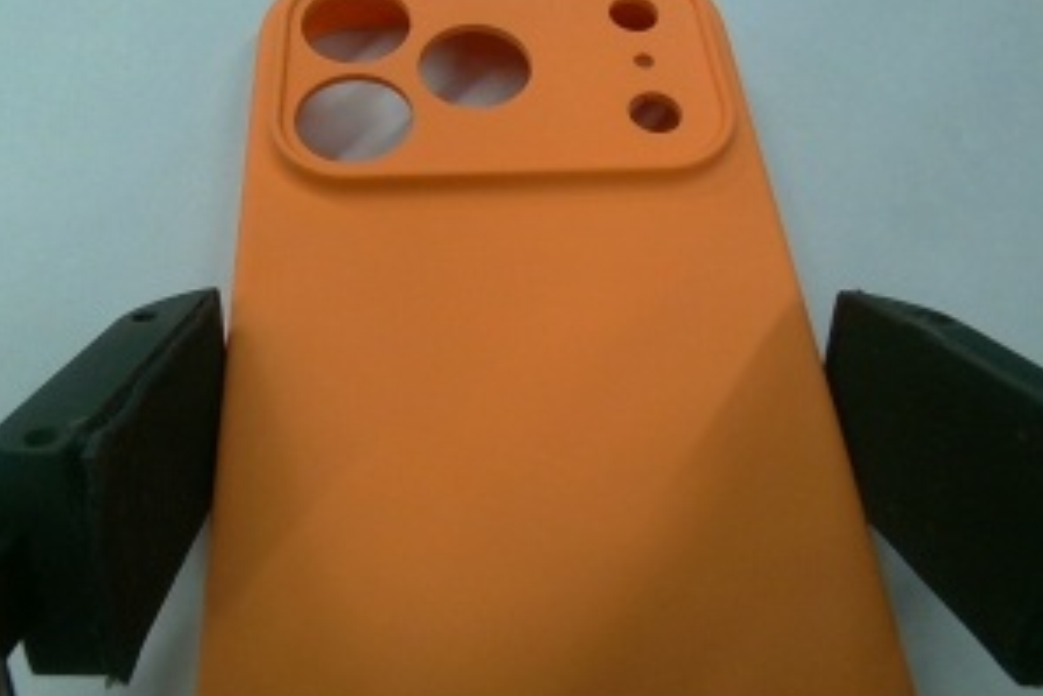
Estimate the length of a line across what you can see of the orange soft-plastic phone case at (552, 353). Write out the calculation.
Actual span ≈ 6.7 cm
Edge pixels: (232, 353), (817, 353)
Span in the image = 817 - 232 = 585 px
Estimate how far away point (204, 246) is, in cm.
11.5
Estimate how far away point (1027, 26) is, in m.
0.13
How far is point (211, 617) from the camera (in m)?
0.08
